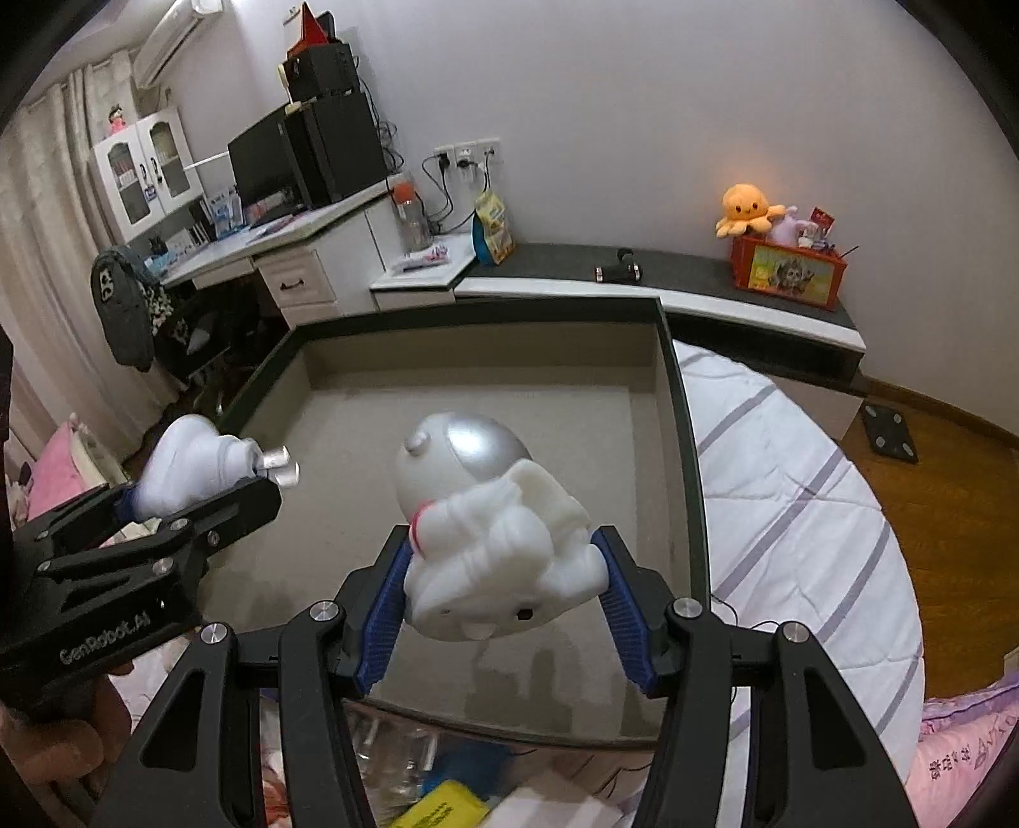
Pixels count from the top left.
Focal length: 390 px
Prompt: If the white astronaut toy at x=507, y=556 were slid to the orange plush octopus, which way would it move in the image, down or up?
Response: up

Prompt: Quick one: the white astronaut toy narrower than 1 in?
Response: No.

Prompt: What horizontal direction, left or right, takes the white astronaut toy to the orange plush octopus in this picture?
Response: right

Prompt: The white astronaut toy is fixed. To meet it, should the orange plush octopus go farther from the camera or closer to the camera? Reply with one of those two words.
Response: closer

